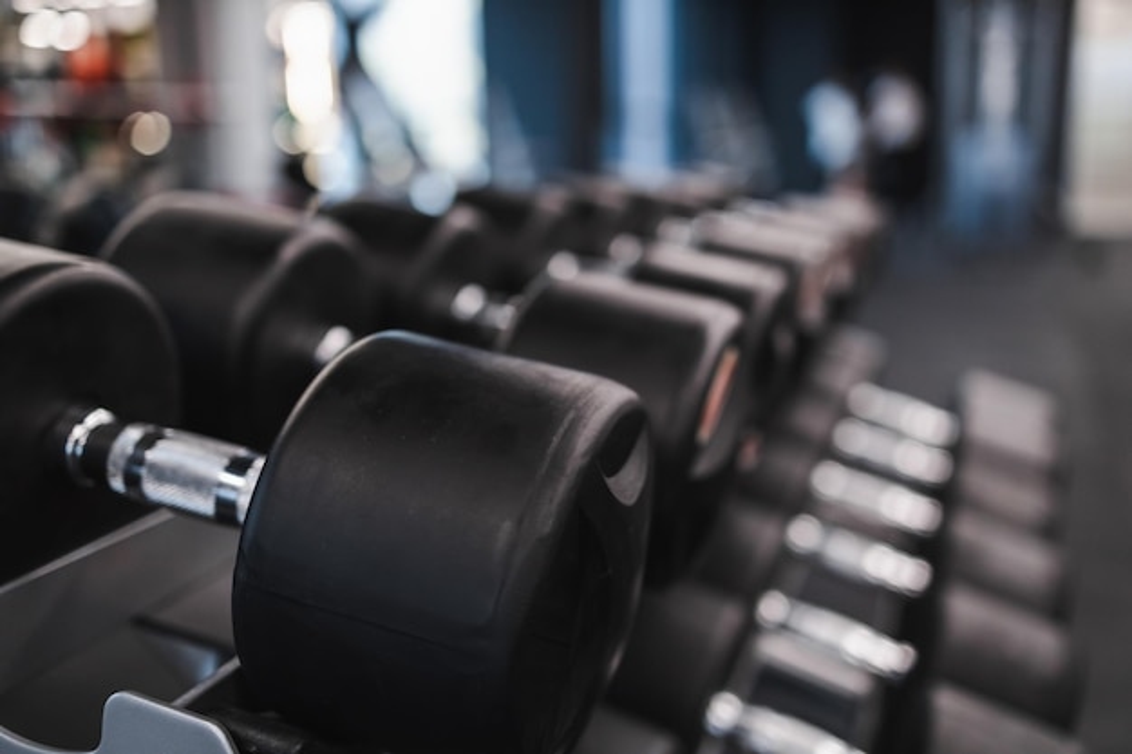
true width of the rubber dumbbell head near (x=245, y=302):
12.7 centimetres.
deeper object, the knurled metal grip near (x=163, y=465) vs the black dumbbell near (x=545, y=331):
The black dumbbell.
the knurled metal grip near (x=163, y=465) breadth:
3.4 centimetres.
the rubber dumbbell head near (x=245, y=302) camera range:
91.4 centimetres.
